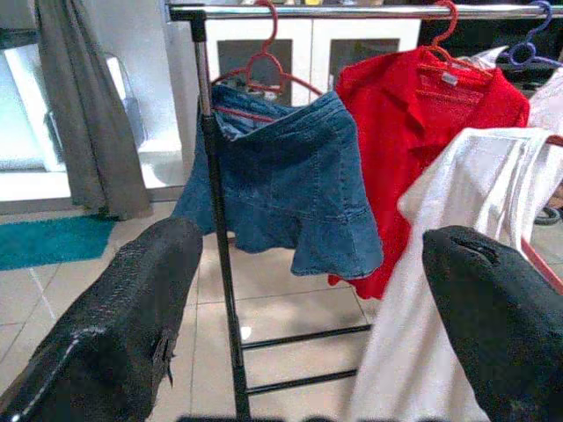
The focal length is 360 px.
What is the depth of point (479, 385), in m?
0.079
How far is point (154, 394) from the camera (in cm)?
7.5
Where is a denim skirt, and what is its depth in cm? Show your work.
Pixel: (294, 188)
Edge pixels: (289, 107), (308, 274)
Apparent size = sqrt((308 - 289)^2 + (274 - 107)^2) = 168 px
True size: about 30.5 cm
Distance from the camera = focal length * true size / apparent size = 360 * 30.5 / 168 = 65.4 cm
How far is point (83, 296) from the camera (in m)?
0.065
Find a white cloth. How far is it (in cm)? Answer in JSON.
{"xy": [491, 180], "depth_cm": 37.5}
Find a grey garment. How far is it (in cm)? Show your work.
Pixel: (92, 123)
Edge pixels: (54, 115), (119, 100)
Apparent size = sqrt((119 - 54)^2 + (115 - 100)^2) = 67 px
True size: about 23.2 cm
Distance from the camera = focal length * true size / apparent size = 360 * 23.2 / 67 = 124.7 cm
